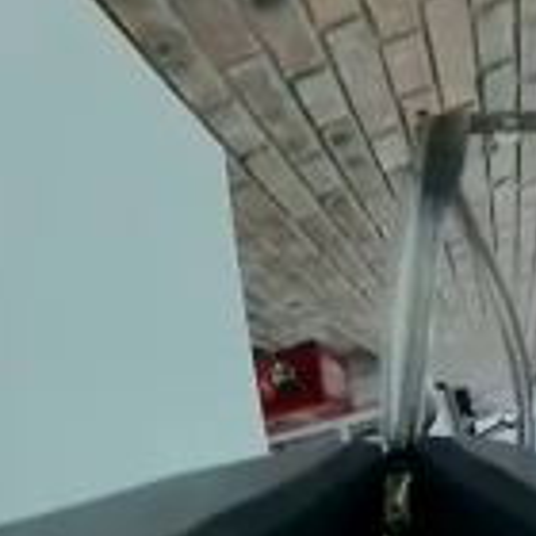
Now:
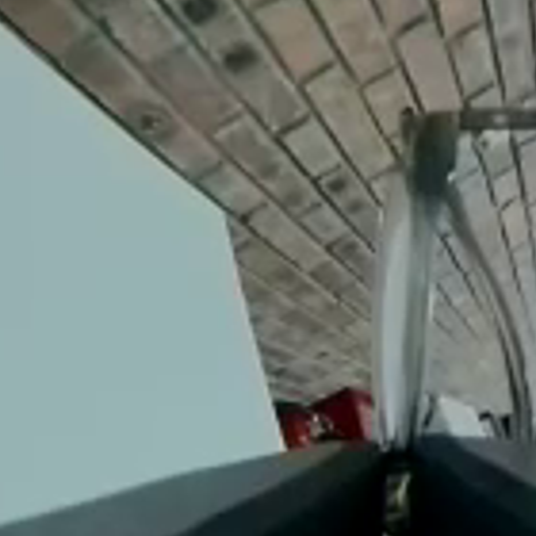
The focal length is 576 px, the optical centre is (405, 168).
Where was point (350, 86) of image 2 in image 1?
[370, 41]
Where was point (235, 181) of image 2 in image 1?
[241, 120]
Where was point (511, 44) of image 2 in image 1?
[534, 23]
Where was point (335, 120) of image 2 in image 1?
[349, 73]
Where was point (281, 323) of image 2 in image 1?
[262, 268]
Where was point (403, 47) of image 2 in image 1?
[430, 10]
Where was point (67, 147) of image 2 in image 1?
[83, 62]
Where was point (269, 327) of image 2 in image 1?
[251, 270]
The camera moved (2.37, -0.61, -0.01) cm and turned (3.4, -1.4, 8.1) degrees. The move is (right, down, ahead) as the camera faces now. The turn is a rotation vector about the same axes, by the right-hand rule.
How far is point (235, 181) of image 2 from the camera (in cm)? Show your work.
In image 1: (241, 120)
Lens distortion: small
Corrected for the turn = (241, 120) rotated by (-3.4, 1.4, -8.1) degrees = (254, 177)
Parallax in x = 254 − 235 = 19 px
Pixels from centre = 254 − 405 = -151 px
Depth = (focal length × move right − pixels from centre × move ahead) / parallax = (576 × 2.37 − (-151) × (-0.01)) / 19 = (1365.12 − 1.51) / 19 = 1363.61 / 19 = 71.8 cm
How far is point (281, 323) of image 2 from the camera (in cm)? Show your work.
In image 1: (262, 268)
Lens distortion: small
Corrected for the turn = (262, 268) rotated by (-3.4, 1.4, -8.1) degrees = (293, 321)
Parallax in x = 293 − 281 = 12 px
Pixels from centre = 293 − 405 = -112 px
Depth = (focal length × move right − pixels from centre × move ahead) / parallax = (576 × 2.37 − (-112) × (-0.01)) / 12 = (1365.12 − 1.12) / 12 = 1364 / 12 = 113.7 cm
